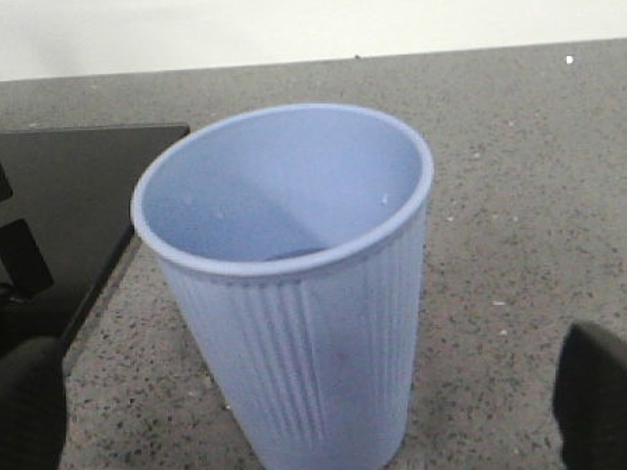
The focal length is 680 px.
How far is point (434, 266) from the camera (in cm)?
31.0
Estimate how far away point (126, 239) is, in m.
0.354
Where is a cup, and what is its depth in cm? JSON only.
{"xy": [289, 294], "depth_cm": 16.0}
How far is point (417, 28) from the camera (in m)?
0.503
